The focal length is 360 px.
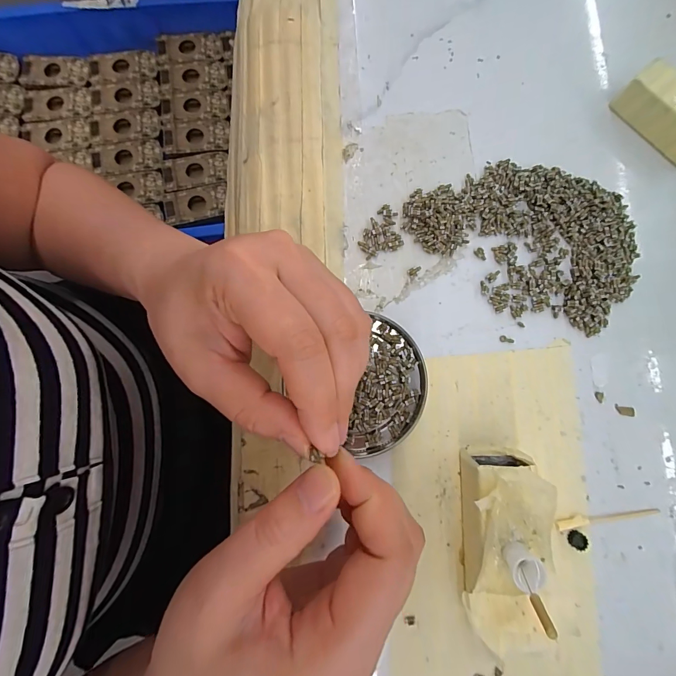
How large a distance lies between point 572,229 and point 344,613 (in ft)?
0.754

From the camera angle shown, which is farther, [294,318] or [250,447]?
[250,447]

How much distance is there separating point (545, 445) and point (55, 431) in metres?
0.260

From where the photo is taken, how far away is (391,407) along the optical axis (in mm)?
209

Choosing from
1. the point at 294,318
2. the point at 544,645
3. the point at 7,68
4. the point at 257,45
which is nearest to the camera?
the point at 294,318

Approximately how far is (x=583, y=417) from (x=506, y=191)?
14.5 centimetres

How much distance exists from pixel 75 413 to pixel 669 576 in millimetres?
332

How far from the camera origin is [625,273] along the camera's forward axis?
0.207 m

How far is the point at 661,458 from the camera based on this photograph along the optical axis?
201 millimetres

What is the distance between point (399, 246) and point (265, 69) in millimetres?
150

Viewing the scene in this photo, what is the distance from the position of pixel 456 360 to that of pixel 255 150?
18.1 cm

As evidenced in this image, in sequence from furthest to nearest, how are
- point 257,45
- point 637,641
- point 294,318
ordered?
1. point 257,45
2. point 637,641
3. point 294,318

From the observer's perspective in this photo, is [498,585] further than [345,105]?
No

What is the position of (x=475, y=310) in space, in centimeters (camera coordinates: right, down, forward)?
(8.6, -1.8, 21.5)

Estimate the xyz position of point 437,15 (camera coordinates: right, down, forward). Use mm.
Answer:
(72, -230, 231)

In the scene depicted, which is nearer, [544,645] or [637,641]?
[544,645]

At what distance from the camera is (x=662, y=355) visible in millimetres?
207

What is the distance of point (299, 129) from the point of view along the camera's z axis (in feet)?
0.734

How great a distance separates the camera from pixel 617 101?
0.686 feet

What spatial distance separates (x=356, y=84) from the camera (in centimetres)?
23.3

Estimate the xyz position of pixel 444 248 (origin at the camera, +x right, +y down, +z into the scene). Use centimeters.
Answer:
(6.7, -5.6, 21.4)

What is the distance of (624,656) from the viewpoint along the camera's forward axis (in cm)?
19.6

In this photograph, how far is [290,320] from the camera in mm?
125
